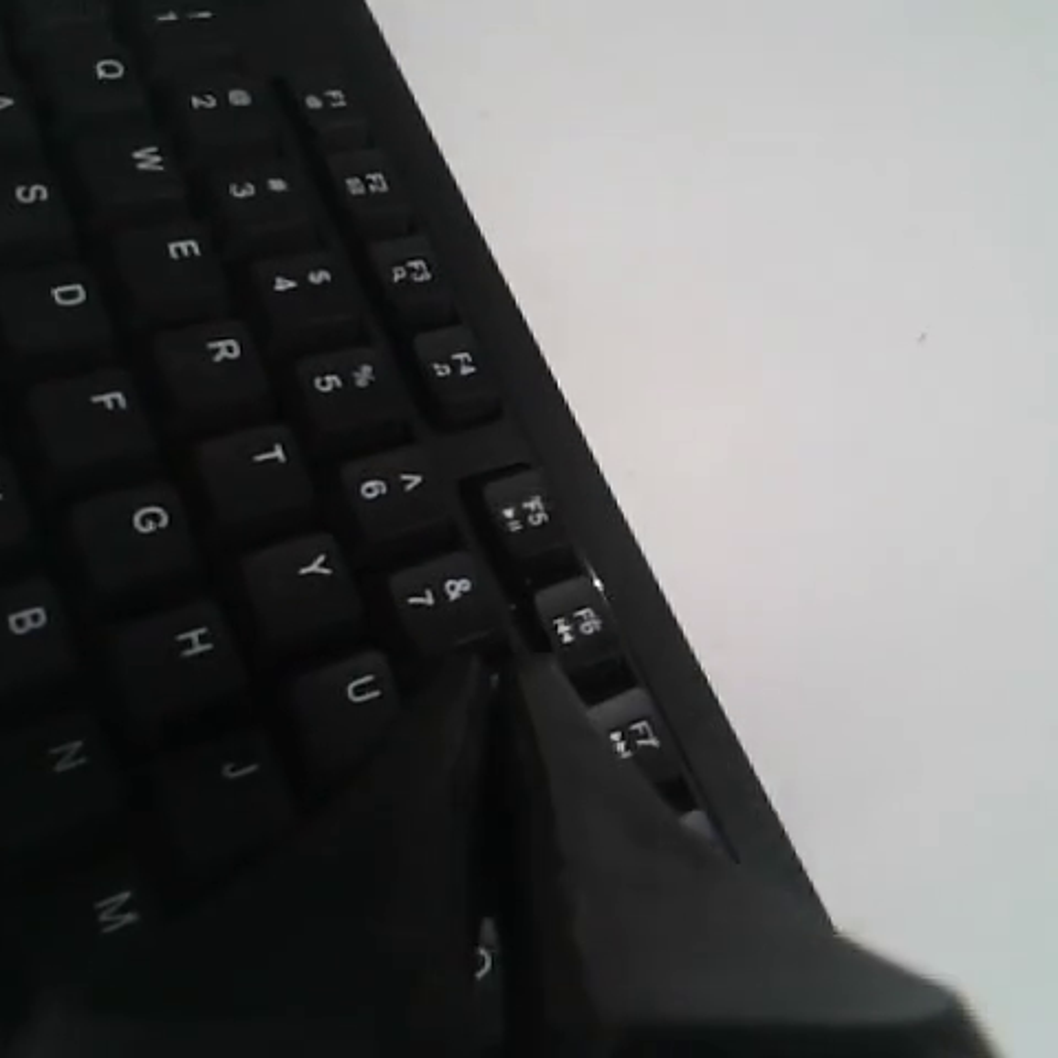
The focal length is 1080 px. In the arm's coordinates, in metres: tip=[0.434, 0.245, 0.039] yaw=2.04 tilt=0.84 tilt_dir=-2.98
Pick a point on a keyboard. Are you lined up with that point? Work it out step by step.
Keyboard: at (179, 439)
Where the gripper would land if lowered straight down: (364, 847)
Gap right in the picture ≈ -0.037 m
Gap up in the picture ≈ 0.053 m
Picture right, in the arm's axes = (cos(yaw), sin(yaw)) = (cos(2.04), sin(2.04)) = (-0.452, 0.892)
Picture up, in the arm's axes = (-sin(yaw), cos(yaw)) = (-0.892, -0.452)
Move = gap right × picture right + gap up × picture up = -0.037 × (-0.452, 0.892) + 0.053 × (-0.892, -0.452) = (-0.031, -0.057) m
New position = tip + move = (0.434, 0.245) + (-0.031, -0.057) = (0.403, 0.188) m
Length of the move = √((-0.031)² + (-0.057)²) = 0.065 m
Lined up (within 0.02 m)? 0.065 ≥ 0.02, so no
